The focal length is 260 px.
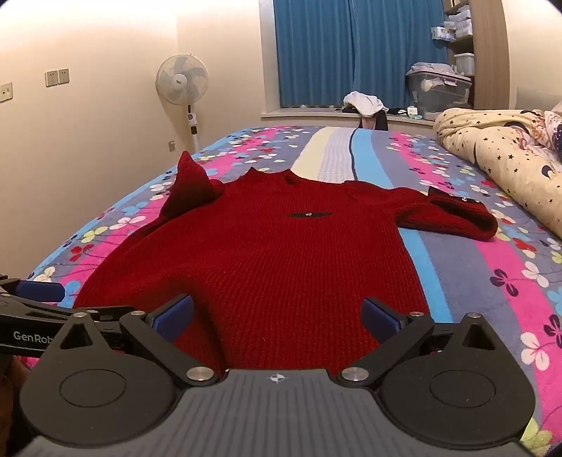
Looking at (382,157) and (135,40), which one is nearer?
(382,157)

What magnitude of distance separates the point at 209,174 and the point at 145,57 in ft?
5.35

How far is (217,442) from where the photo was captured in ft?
0.12

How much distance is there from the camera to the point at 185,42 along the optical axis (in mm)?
1837

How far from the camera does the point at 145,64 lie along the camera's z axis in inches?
61.52

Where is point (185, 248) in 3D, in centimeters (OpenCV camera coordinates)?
(-15.2, 2.2, 41.7)

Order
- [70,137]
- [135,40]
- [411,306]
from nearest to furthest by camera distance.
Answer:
1. [411,306]
2. [70,137]
3. [135,40]

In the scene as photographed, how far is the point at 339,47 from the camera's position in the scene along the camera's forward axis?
7.166 feet

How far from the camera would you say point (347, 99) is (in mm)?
2077

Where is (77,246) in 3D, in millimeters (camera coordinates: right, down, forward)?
(-439, 24, 453)

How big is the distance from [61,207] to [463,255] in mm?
1738

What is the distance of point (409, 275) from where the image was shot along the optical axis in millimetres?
323

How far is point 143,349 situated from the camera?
65mm

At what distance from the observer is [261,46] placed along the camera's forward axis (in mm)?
1827

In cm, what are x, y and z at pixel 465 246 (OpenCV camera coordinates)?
(34.7, 2.1, 39.8)

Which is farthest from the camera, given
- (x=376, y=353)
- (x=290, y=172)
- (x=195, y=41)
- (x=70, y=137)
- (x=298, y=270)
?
(x=195, y=41)

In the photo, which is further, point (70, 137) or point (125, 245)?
point (70, 137)

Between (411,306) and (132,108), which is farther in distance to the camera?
(132,108)

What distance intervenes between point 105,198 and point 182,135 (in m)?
1.04

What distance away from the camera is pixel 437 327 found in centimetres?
7.7

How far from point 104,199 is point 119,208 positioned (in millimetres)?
1134

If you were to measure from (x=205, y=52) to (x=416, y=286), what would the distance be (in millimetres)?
2455

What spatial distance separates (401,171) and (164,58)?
7.066 feet
